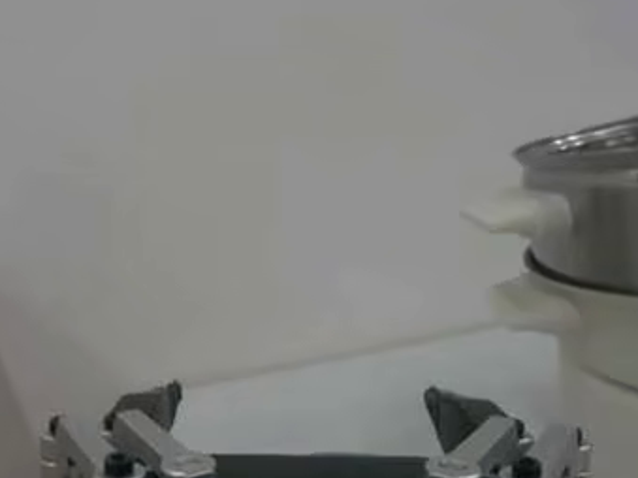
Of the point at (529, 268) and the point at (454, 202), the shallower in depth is the point at (529, 268).
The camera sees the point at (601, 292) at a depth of 32.3 cm.
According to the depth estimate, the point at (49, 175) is 67.2 cm from the camera.
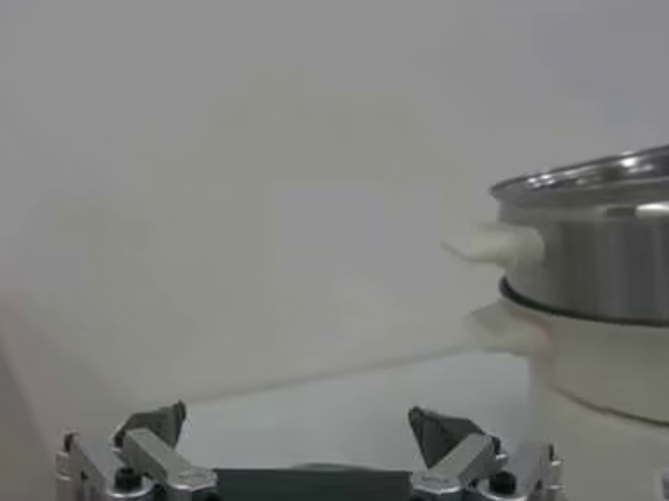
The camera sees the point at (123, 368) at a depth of 69.3 cm.
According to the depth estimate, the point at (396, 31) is 66.1 cm from the camera.
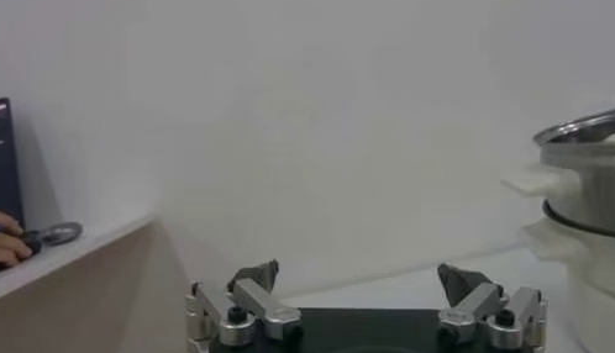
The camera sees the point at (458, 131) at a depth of 64.8 cm.
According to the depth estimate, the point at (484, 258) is 64.6 cm from the camera.
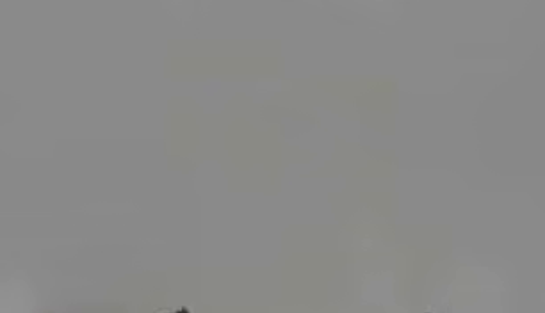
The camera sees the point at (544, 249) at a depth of 64.3 cm.
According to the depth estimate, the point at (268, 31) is 67.4 cm from the camera.
